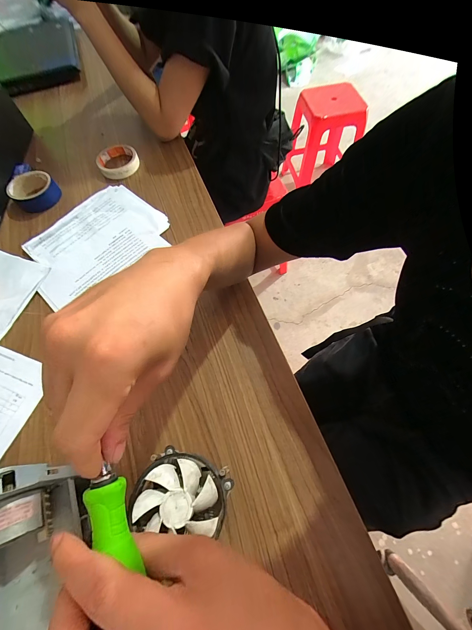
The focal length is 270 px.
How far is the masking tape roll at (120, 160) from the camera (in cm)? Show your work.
Opposite edges: (95, 162), (139, 162)
True size ≈ 9.6 cm
Apparent size = 139 − 95 = 44 px
Depth = focal length × true size ÷ apparent size = 270 × 9.6 ÷ 44 = 58.9 cm
